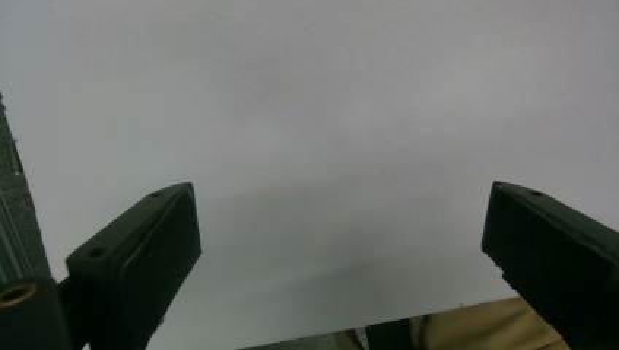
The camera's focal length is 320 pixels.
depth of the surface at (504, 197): 9 cm.
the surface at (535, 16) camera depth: 15 cm.
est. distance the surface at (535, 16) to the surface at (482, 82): 4 cm.
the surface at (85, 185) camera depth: 16 cm.
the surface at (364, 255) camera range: 17 cm.
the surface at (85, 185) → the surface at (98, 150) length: 2 cm.
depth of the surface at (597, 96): 16 cm.
